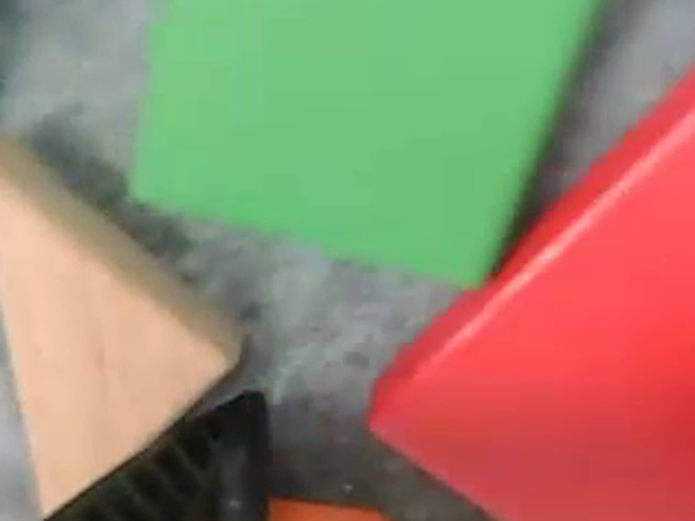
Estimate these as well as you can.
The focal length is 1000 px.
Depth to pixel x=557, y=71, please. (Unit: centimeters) ~8.8 cm
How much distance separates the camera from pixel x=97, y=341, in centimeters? ~10.6 cm
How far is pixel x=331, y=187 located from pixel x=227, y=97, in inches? ~0.5 in
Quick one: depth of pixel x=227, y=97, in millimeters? ~92 mm
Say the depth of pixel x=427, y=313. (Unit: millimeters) ~111 mm
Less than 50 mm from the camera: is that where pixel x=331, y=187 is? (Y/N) N
